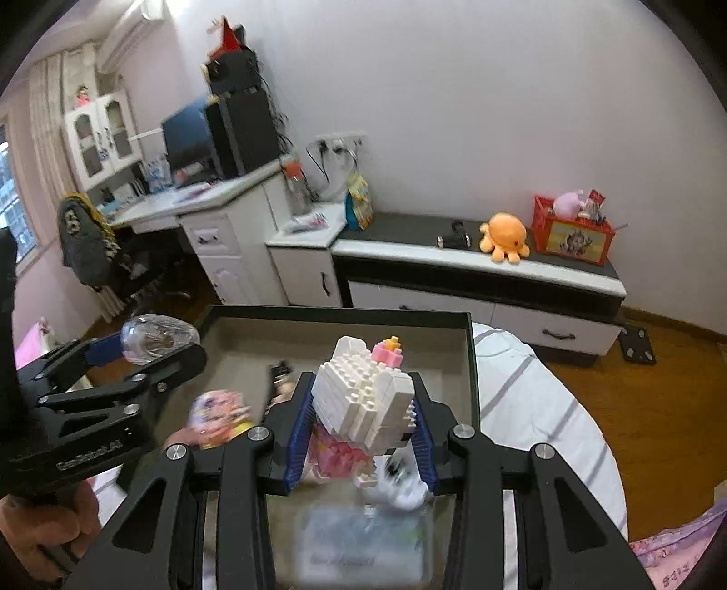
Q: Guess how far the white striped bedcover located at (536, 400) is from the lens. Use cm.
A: 21.3
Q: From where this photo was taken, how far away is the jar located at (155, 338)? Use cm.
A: 13.6
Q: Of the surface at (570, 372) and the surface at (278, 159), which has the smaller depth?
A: surface at (570, 372)
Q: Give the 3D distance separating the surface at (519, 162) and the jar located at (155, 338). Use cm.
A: 124.2
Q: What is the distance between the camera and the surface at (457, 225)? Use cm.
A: 104.8
